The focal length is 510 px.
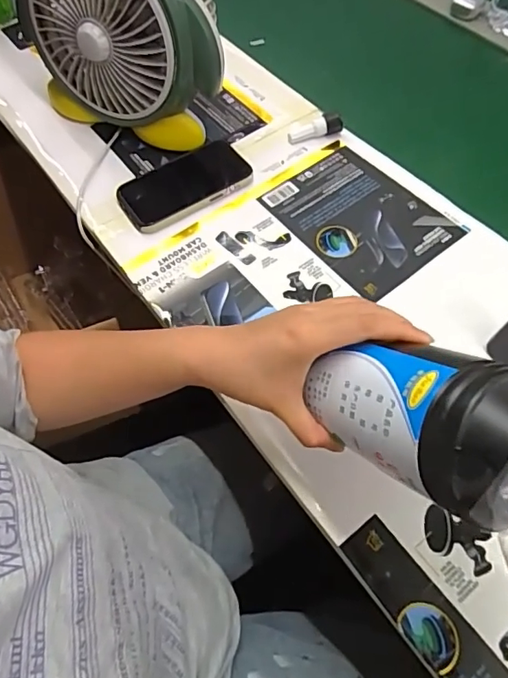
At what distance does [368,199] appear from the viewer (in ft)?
1.898

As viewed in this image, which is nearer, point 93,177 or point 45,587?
point 45,587

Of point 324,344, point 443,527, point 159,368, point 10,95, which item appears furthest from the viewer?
point 10,95

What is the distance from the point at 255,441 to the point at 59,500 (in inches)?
7.31

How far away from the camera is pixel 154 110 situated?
1.891ft

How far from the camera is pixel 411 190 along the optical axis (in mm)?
586

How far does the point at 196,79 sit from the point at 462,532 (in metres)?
0.514

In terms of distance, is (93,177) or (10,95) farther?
(10,95)

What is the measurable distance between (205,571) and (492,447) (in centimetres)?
33.4

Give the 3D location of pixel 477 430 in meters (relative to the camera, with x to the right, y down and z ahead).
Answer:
(0.109, 0.044, 0.263)

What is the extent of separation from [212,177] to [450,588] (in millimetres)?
531

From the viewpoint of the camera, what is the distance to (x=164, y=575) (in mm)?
482

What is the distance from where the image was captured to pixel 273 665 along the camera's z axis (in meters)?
0.510

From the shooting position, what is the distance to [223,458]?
2.076 feet

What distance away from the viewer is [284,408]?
1.167 ft

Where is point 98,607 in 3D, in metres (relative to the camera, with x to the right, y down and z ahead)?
(-0.092, 0.156, 0.303)

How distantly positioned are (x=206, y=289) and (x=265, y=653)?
1.181ft

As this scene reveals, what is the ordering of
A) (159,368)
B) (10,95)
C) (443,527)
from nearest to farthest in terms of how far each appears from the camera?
(159,368), (443,527), (10,95)

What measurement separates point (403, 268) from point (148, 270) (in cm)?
26.5

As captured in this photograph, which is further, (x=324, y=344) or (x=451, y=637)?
(x=451, y=637)

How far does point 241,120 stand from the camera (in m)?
0.655

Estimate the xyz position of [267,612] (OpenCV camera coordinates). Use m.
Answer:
(0.013, 0.299, 0.587)

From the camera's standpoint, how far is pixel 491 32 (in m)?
0.756
